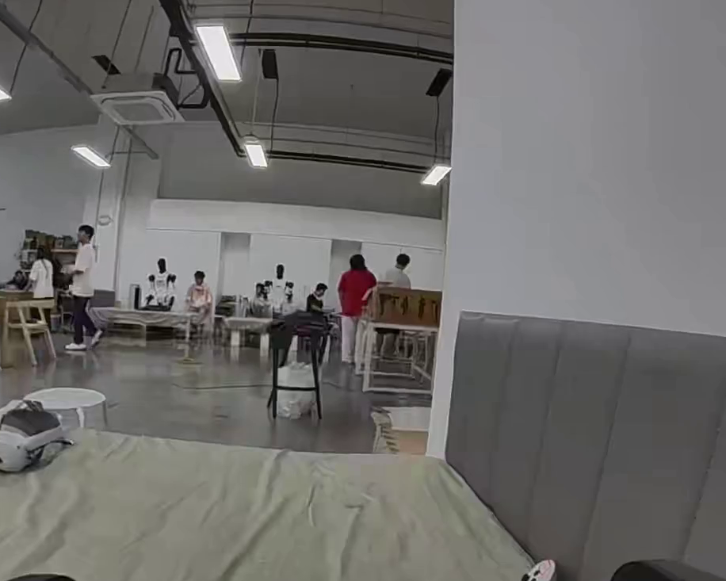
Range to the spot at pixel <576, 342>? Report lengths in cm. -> 58.3
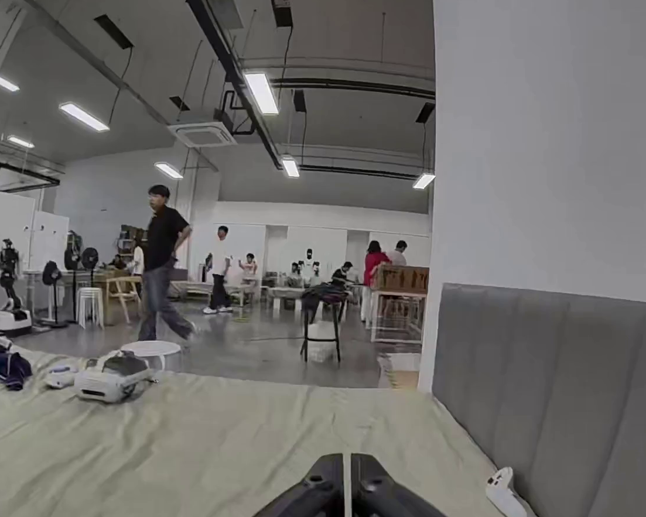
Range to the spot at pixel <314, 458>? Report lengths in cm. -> 57.5
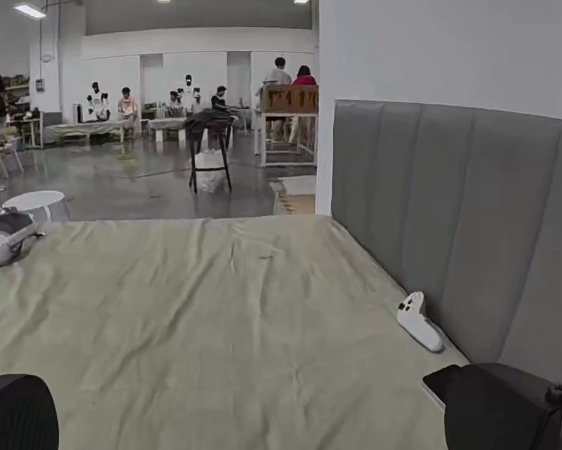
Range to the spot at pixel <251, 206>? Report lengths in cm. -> 288.5
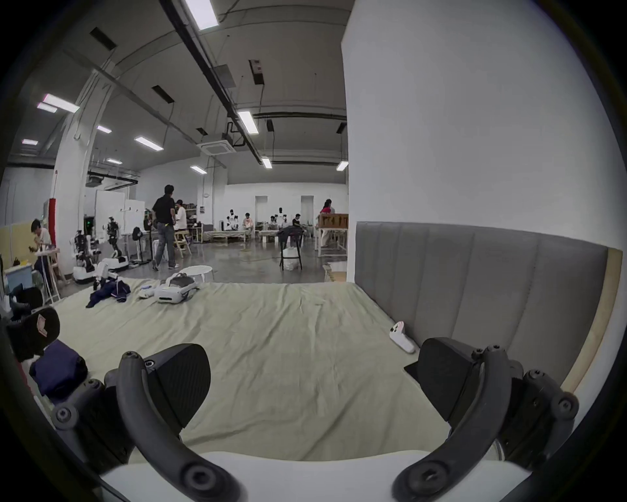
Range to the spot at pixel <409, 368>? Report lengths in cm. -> 38.0
